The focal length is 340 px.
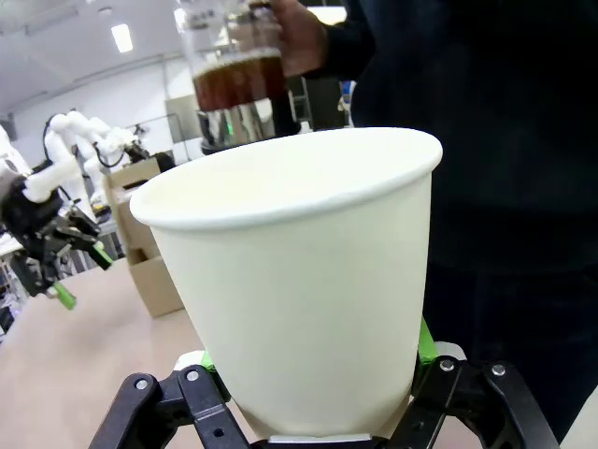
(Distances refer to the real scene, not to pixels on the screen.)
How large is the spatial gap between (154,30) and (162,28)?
10.9cm

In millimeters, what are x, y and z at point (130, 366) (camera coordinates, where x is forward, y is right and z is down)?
(371, -214, 171)

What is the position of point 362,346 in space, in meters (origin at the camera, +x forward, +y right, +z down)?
(0.078, 0.015, 0.028)

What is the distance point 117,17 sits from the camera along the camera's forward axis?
272.8 cm

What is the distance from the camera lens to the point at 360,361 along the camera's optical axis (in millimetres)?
80

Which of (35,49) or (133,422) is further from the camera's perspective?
(35,49)

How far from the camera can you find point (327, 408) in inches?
3.40

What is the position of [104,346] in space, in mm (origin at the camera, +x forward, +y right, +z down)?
(418, -284, 168)

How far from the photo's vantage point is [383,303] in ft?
0.247

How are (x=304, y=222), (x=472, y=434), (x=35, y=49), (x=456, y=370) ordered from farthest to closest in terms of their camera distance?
(x=35, y=49) → (x=472, y=434) → (x=456, y=370) → (x=304, y=222)

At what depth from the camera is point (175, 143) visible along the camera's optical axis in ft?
18.496

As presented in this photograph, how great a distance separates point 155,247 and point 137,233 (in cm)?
5.1

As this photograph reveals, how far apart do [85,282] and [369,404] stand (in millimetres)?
770

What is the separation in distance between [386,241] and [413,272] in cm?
1.7

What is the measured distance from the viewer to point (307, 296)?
0.224 feet

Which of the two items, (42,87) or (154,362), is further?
(42,87)

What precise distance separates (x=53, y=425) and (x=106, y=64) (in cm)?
600.5

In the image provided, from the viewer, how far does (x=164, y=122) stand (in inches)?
220.44

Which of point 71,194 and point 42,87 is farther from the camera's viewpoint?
point 42,87

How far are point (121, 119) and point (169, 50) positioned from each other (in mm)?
1493

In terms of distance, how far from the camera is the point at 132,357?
0.388 metres

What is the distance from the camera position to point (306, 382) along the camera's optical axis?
81 mm

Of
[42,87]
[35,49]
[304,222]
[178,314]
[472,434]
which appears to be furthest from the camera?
[42,87]
